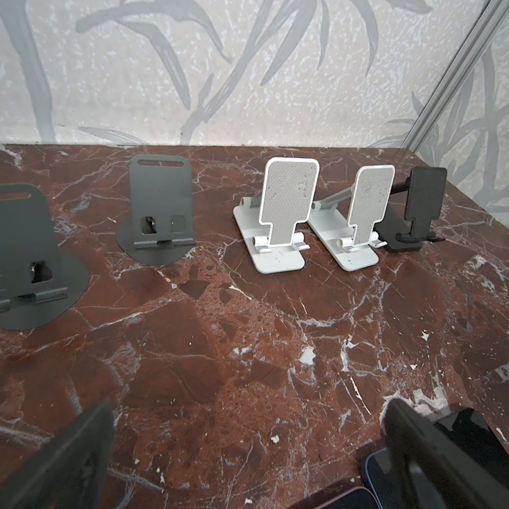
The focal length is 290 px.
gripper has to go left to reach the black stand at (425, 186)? no
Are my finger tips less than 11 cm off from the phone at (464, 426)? no
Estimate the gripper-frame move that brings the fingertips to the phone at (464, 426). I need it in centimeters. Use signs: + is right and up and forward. 20, -16, 10
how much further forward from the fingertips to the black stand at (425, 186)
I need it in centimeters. 32
